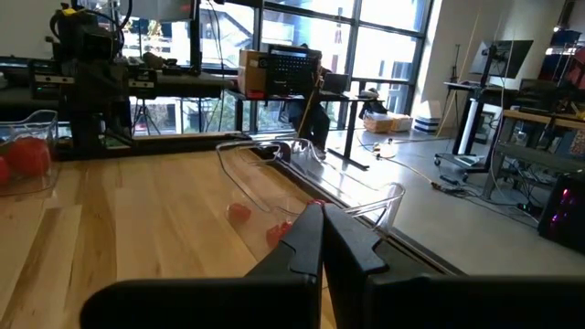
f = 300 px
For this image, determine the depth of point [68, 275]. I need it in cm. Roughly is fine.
Approximately 32 centimetres.
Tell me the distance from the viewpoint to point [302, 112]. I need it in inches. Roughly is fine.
Depth: 113 inches.
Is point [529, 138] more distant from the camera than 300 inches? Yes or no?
no
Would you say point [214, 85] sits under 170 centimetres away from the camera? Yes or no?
yes
